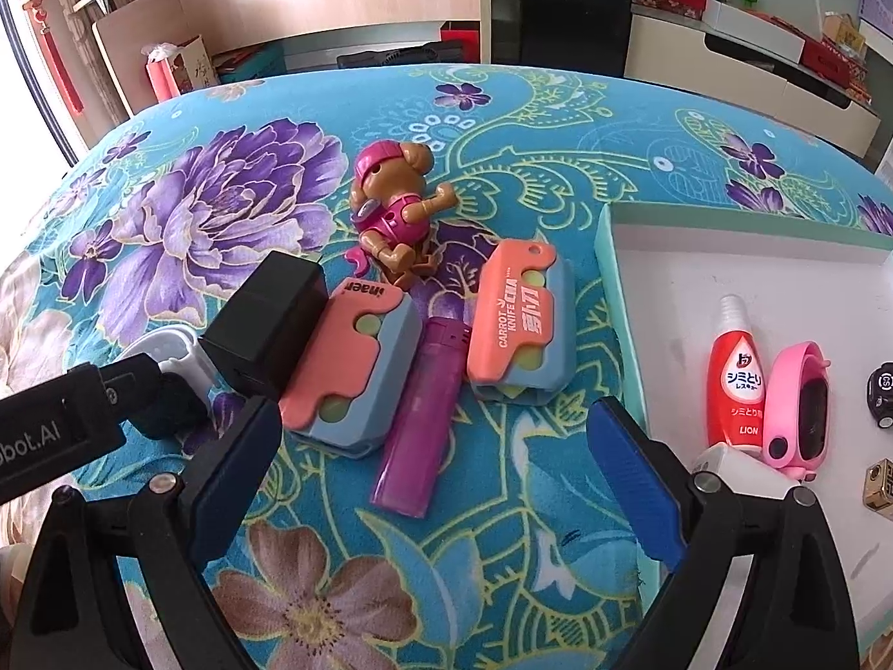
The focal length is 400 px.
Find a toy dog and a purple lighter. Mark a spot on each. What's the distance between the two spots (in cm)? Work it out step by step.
Toy dog: at (392, 212), depth ≈ 18.0 cm
Purple lighter: at (413, 454), depth ≈ 12.8 cm
Difference across the image ≈ 9.3 cm
Depth difference = 18.0 - 12.8 = 5.2 cm
Straight-line distance = √(difference across the image² + depth difference²) = √(9.3² + 5.2²) = 10.7 cm
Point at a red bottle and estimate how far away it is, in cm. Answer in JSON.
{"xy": [735, 387], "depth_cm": 11.5}
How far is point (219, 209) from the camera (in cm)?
23.2
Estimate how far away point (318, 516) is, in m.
0.121
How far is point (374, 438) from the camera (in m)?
0.127
